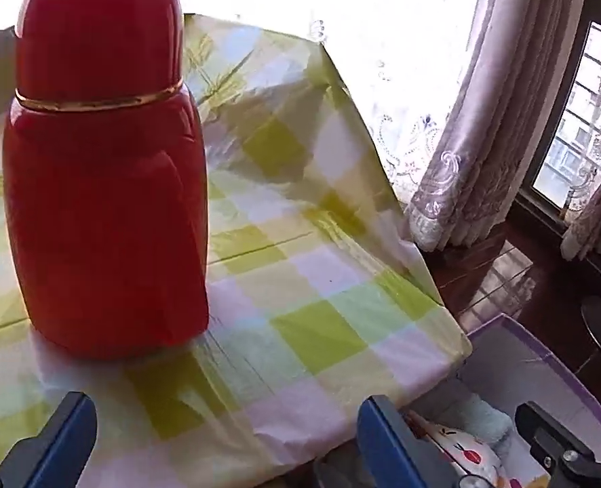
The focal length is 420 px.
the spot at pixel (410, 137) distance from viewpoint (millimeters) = 1271
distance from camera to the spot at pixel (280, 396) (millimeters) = 257
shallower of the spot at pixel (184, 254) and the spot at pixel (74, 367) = spot at pixel (184, 254)
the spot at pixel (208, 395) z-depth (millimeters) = 246
